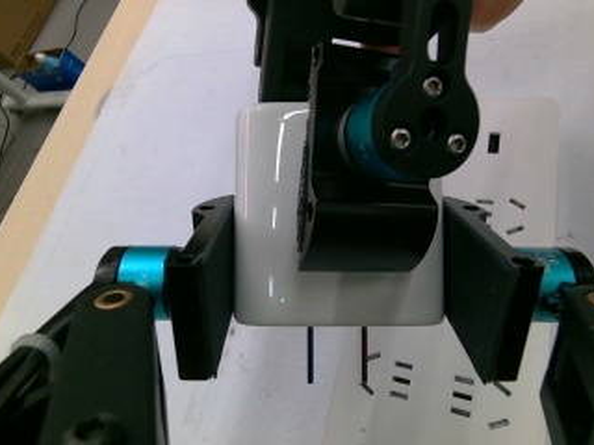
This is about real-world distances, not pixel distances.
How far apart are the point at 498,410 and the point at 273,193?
14.1 cm

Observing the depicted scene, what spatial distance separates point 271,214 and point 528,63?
25.7cm

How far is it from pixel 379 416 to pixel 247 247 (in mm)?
129

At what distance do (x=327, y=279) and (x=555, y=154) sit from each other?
6.77 inches

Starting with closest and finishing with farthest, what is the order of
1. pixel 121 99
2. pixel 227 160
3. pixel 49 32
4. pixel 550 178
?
1. pixel 550 178
2. pixel 227 160
3. pixel 121 99
4. pixel 49 32

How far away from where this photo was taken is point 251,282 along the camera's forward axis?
0.08 meters

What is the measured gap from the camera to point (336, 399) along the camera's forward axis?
0.596 ft

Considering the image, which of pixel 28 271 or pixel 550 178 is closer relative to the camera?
pixel 550 178

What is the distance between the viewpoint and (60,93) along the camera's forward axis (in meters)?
1.87

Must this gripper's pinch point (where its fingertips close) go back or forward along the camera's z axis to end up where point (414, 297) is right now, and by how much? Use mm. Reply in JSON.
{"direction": "back", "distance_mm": 29}

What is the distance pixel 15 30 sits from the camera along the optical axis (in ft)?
6.76

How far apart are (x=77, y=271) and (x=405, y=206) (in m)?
0.30

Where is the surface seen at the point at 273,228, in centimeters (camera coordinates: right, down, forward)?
(-0.5, 0.1, 8.1)

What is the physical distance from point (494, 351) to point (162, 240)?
0.27 meters

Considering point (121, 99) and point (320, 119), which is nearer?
point (320, 119)

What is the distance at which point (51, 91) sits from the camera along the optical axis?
1.92m

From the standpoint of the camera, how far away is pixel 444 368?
6.80 inches

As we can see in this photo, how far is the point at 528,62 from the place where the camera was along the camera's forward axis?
25.9 cm

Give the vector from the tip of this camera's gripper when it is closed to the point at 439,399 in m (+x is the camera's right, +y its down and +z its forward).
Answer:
(0.049, 0.068, 0.056)

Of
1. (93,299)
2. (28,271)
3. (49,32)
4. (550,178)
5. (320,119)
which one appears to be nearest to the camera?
(93,299)

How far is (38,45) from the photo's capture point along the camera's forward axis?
2137mm

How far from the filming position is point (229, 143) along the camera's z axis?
0.32 m

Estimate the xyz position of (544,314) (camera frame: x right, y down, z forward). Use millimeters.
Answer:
(44, 16, 70)

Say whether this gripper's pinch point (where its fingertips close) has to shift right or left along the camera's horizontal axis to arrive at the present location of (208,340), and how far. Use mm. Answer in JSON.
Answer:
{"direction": "left", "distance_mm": 26}

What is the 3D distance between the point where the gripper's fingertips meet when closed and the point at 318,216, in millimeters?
36

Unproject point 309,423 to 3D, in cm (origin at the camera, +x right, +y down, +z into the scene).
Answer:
(0.6, 10.5, 20.8)

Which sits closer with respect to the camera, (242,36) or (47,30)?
(242,36)
